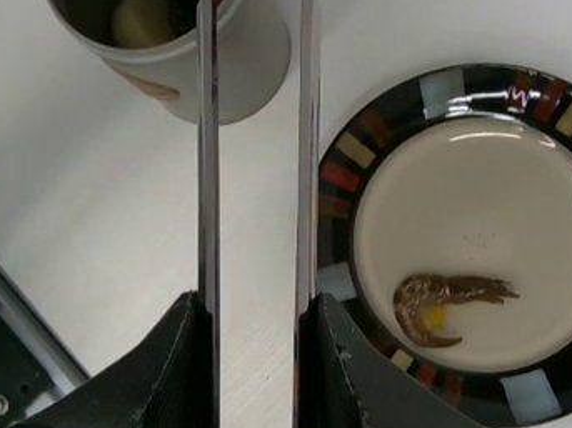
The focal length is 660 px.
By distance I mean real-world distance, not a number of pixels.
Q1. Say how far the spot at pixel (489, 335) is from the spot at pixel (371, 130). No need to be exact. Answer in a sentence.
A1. The distance is about 0.15 m.

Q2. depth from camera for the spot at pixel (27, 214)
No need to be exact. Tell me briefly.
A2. Somewhere near 0.46 m.

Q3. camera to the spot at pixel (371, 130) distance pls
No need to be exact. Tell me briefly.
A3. About 0.42 m from the camera.

